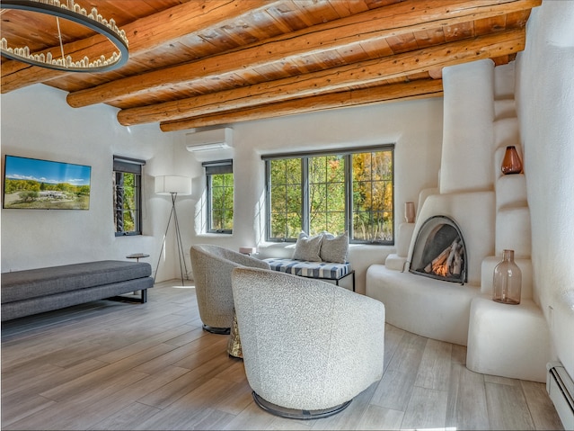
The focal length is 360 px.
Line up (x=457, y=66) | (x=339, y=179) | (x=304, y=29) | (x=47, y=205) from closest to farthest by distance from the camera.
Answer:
(x=304, y=29) < (x=457, y=66) < (x=47, y=205) < (x=339, y=179)

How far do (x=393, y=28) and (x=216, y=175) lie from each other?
417 centimetres

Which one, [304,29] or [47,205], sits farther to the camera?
[47,205]

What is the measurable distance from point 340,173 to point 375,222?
0.88 m

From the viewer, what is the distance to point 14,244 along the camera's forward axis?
4196 mm

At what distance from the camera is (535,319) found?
96.3 inches

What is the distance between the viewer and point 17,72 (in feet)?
12.1

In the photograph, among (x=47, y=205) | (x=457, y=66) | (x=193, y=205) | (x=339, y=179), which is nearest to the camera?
(x=457, y=66)

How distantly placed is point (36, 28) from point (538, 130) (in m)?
4.20

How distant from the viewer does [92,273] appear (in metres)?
4.03

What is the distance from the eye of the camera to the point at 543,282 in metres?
2.45

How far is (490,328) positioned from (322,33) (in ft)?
8.70

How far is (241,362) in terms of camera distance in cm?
274

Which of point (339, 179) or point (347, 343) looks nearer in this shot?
point (347, 343)

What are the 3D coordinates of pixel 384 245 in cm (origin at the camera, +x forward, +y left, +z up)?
(494, -133, -41)

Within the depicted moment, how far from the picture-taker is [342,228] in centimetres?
526

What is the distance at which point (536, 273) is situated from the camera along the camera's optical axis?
2671mm

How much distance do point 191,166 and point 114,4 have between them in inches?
142

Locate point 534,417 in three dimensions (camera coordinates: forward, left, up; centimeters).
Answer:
(199, -137, -112)

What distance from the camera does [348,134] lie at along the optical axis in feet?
16.6

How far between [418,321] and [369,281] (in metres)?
0.90

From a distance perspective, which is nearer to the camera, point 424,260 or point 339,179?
point 424,260

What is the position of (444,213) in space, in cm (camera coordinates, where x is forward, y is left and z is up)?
(357, -156, 2)
